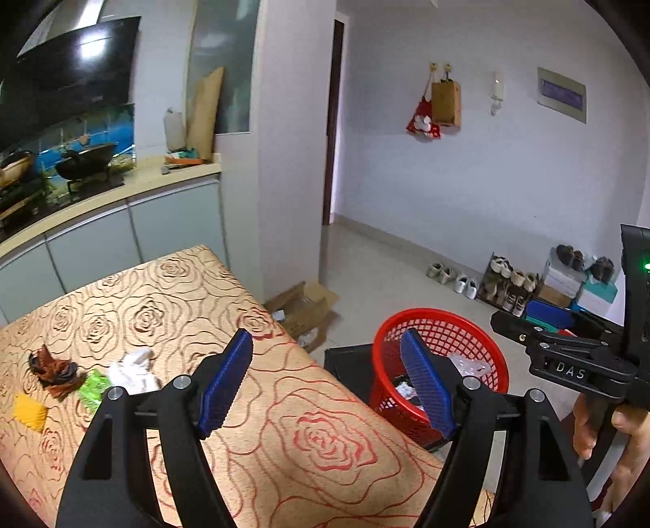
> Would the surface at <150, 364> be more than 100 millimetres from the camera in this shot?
yep
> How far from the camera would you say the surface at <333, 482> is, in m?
0.154 metres
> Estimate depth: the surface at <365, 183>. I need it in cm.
207.1 centimetres
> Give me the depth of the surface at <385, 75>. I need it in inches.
58.6 inches
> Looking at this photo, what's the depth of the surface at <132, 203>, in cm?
65.5 centimetres
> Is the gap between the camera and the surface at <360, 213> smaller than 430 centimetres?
yep
